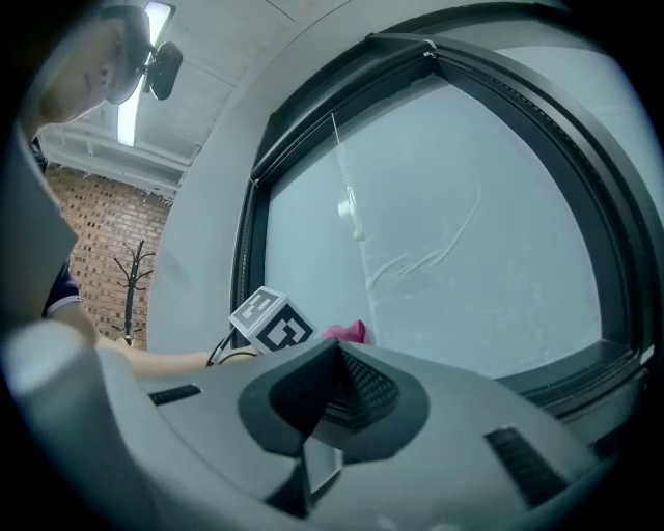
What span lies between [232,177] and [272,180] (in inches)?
7.68

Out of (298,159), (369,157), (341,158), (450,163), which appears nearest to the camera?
(450,163)

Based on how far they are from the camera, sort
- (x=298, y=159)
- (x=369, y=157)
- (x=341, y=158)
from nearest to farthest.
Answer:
1. (x=369, y=157)
2. (x=341, y=158)
3. (x=298, y=159)

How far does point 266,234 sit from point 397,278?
1.674 feet

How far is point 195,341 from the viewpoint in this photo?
363 mm

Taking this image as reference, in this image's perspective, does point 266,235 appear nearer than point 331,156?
No

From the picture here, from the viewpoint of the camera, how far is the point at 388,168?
1.004 ft

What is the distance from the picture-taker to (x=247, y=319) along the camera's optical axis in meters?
0.16

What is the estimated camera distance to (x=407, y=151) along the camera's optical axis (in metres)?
0.28

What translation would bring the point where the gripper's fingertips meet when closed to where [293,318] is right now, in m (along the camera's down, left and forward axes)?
(0.011, 0.039, 0.064)

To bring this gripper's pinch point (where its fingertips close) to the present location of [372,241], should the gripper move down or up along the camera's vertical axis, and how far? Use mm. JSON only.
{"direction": "up", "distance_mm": 96}

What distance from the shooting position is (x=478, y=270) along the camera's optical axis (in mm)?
180

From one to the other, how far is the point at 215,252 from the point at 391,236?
0.57 metres

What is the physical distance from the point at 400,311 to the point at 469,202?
21.5cm

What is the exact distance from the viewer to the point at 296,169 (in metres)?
0.55

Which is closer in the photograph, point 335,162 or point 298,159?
point 335,162

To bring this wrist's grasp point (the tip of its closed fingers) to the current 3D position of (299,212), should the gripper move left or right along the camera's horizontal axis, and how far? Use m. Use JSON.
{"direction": "left", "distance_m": 0.099}

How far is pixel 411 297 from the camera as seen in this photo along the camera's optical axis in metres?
0.24

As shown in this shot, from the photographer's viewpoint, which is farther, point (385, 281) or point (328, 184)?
point (328, 184)

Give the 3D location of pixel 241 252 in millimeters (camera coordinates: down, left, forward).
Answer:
(-38, 325, 508)

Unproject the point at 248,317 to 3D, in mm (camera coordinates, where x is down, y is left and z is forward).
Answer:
(63, 97, 163)

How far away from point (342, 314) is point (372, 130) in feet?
1.60

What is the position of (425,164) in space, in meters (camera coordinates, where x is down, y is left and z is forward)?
(-0.197, -0.185, 0.254)

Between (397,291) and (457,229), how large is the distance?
14.1cm

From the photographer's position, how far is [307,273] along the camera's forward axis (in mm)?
396

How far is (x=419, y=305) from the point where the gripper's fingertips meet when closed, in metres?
0.19

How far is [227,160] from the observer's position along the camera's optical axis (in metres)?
0.58
